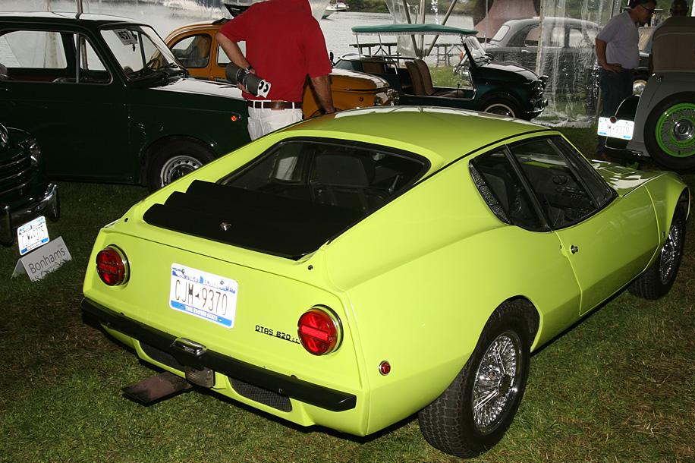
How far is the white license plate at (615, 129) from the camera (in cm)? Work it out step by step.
Endpoints: (597, 125), (633, 130)
Physical span ≈ 39.9 cm
Span in pixels = √((633 − 597)² + (130 − 125)²) = 36 px
Focal length ≈ 660 px
Distance from the camera = focal length × physical span ÷ span in pixels = 660 × 39.9 ÷ 36 = 731.5 cm
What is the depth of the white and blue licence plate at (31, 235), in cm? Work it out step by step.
Endpoints: (44, 216), (20, 254)
Physical span ≈ 31.1 cm
Span in pixels = √((44 − 20)² + (254 − 216)²) = 45 px
Distance from the camera = focal length × physical span ÷ span in pixels = 660 × 31.1 ÷ 45 = 456.1 cm
